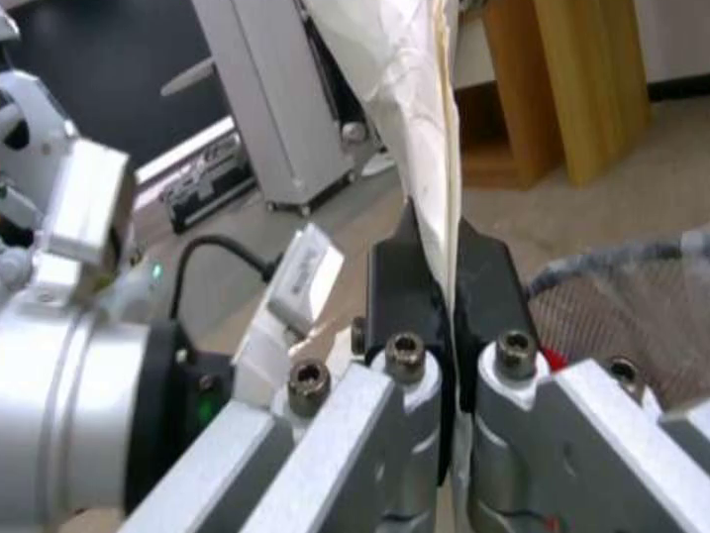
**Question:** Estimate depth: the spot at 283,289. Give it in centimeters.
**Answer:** 25.2

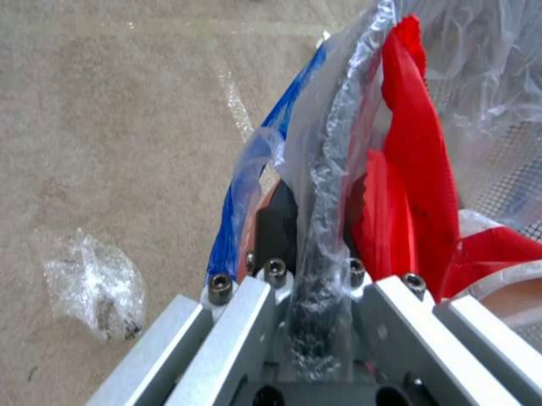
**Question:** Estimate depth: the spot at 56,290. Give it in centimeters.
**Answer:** 37.9

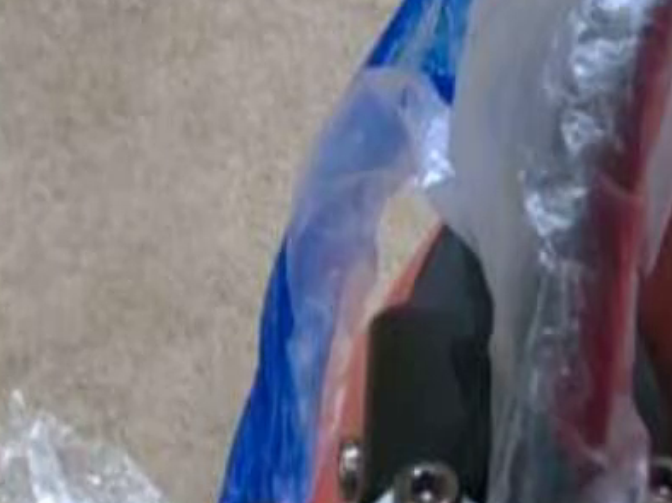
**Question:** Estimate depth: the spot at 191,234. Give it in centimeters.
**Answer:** 55.4

